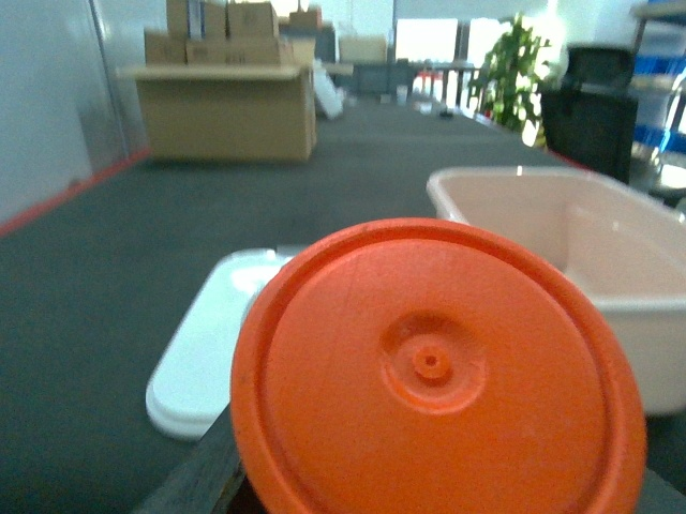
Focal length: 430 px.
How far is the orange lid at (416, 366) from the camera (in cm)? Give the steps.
True span ≈ 5.7 cm
Edge pixels: (234, 366), (628, 366)
Span in pixels = 628 - 234 = 394 px
Distance from the camera = focal length · true span / span in pixels = 430 · 5.7 / 394 = 6.2 cm
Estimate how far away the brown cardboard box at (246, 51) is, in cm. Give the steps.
True span ≈ 27.6 cm
Edge pixels: (187, 51), (292, 51)
Span in pixels = 292 - 187 = 105 px
Distance from the camera = focal length · true span / span in pixels = 430 · 27.6 / 105 = 113.0 cm
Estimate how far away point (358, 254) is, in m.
0.067
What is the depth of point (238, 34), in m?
1.134
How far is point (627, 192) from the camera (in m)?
0.491
